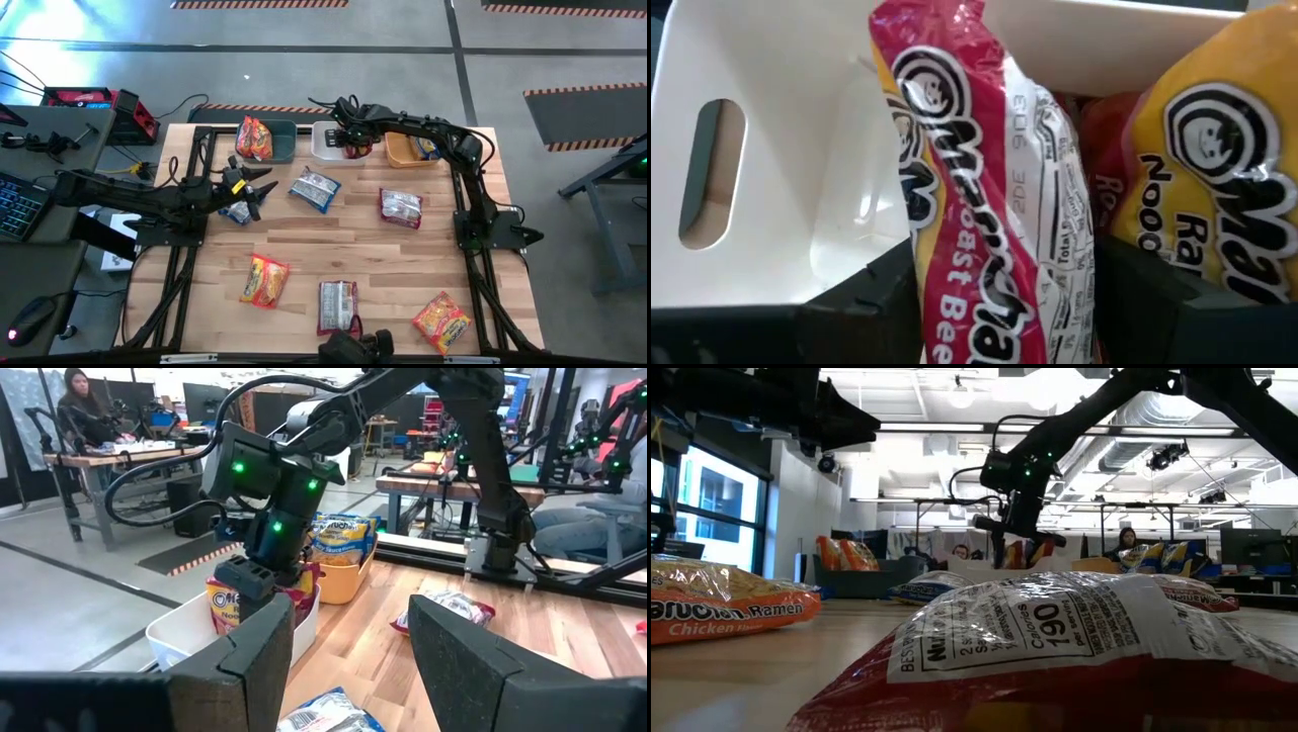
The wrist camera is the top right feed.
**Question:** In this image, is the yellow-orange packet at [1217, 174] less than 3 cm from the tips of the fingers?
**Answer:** nope

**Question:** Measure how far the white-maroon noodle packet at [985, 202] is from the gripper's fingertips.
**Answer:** around 1.9 in

